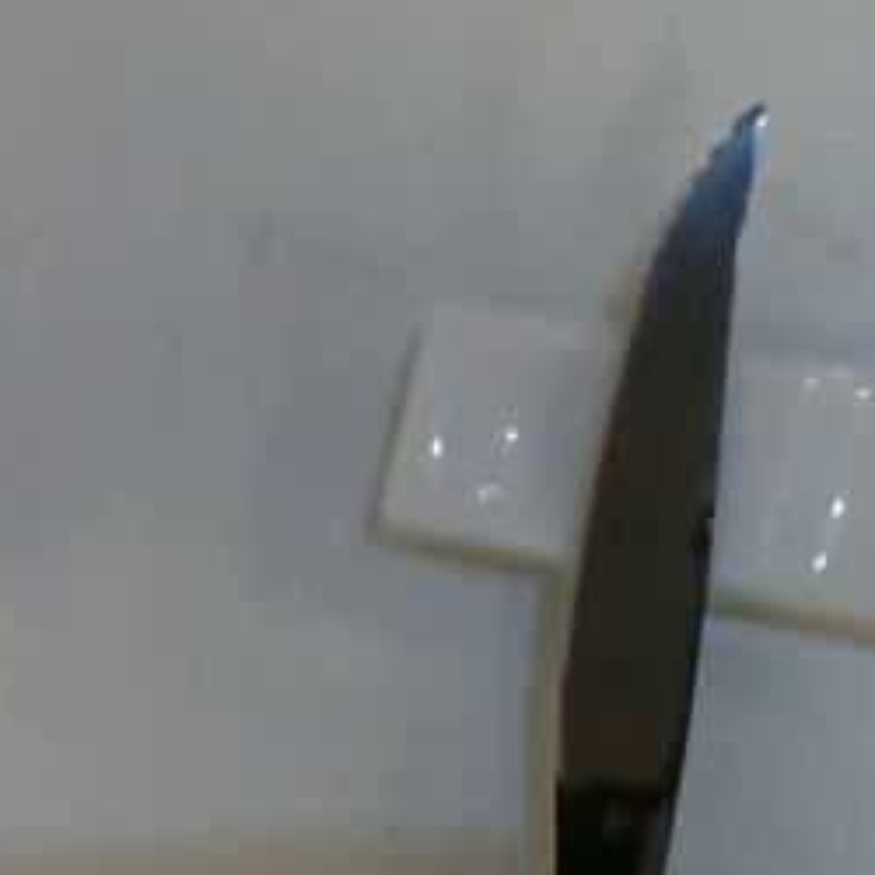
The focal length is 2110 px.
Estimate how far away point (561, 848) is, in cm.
28.6
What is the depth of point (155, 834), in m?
0.31
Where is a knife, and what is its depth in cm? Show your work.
Position in the image: (642, 565)
Endpoints: (562, 752), (680, 767)
Size in pixels = sqrt((680 - 562)^2 + (767 - 752)^2) = 119 px
Actual size ≈ 1.5 cm
Depth = focal length * actual size / size in pixels = 2110 * 1.5 / 119 = 26.6 cm
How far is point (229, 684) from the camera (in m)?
0.31
